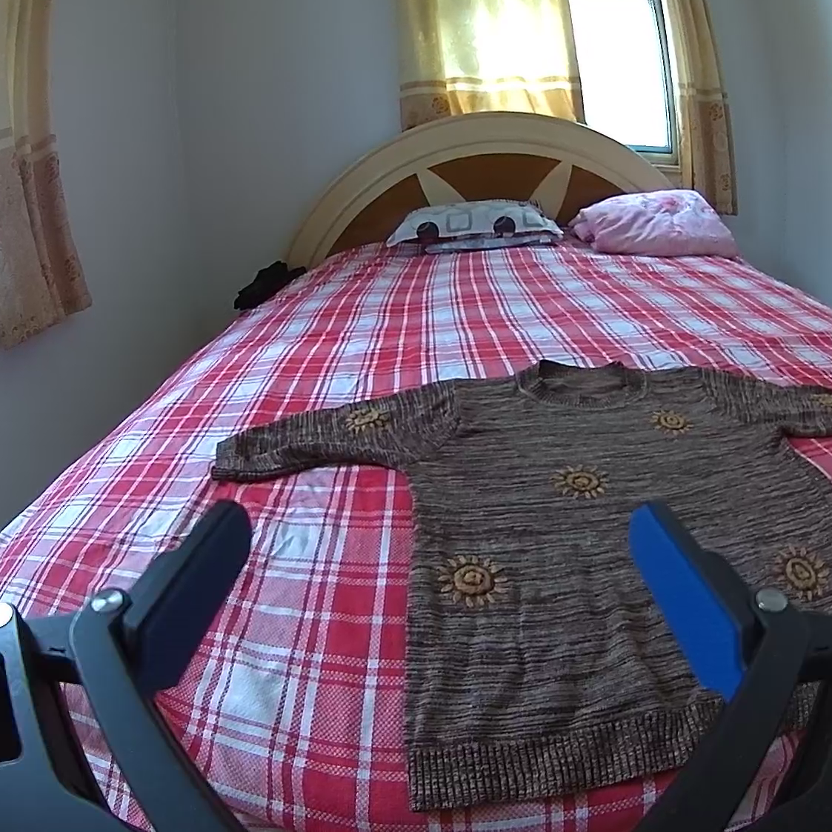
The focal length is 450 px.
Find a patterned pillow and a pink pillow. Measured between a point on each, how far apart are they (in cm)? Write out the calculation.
Patterned pillow: at (477, 221), depth: about 156.2 cm
Pink pillow: at (662, 221), depth: about 140.3 cm
Offset in the image plane: about 65.7 cm
Depth offset = 156.2 - 140.3 = 15.9 cm
Straight-line distance = sqrt(offset in the image plane^2 + depth offset^2) = sqrt(65.7^2 + 15.9^2) = 67.6 cm
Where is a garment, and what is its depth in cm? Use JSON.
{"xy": [547, 673], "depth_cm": 23.9}
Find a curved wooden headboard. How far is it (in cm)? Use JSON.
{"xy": [559, 164], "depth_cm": 173.2}
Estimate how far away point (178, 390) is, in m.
0.72
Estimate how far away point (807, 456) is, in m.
0.37
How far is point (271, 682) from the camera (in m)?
0.25
